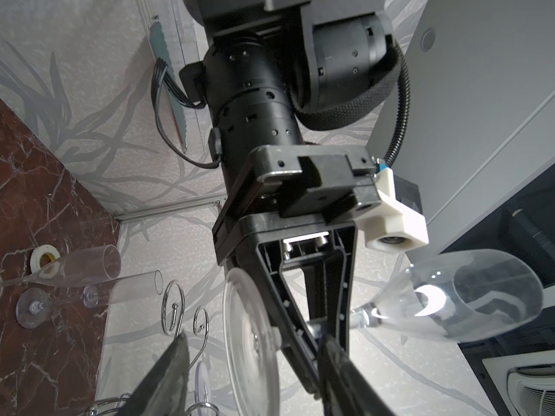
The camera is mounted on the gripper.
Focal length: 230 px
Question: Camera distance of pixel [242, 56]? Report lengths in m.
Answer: Approx. 0.151 m.

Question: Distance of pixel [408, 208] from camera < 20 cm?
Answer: Yes.

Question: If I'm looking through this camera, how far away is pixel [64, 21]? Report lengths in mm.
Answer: Approx. 406 mm.

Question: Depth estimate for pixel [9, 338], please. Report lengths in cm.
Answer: Approx. 34.9 cm.

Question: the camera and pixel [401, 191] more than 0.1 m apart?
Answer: Yes.

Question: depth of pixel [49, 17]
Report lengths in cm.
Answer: Approx. 39.5 cm.

